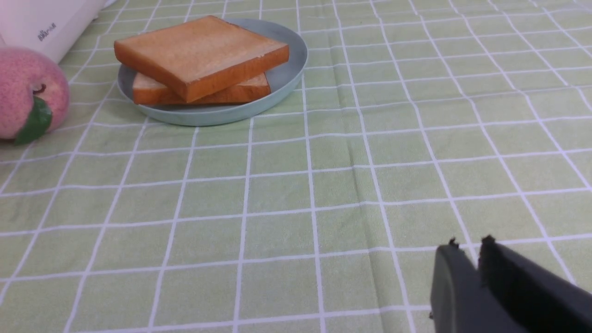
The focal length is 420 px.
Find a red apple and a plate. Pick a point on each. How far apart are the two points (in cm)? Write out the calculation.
Red apple: pixel (33, 81), depth: about 33.8 cm
Plate: pixel (284, 75), depth: about 41.8 cm
Difference across the image: about 19.9 cm
Depth difference = 41.8 - 33.8 = 8.0 cm
Straight-line distance = sqrt(difference across the image^2 + depth difference^2) = sqrt(19.9^2 + 8.0^2) = 21.4 cm
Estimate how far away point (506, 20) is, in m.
0.48
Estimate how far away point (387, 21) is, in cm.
49.6
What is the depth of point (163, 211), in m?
0.30
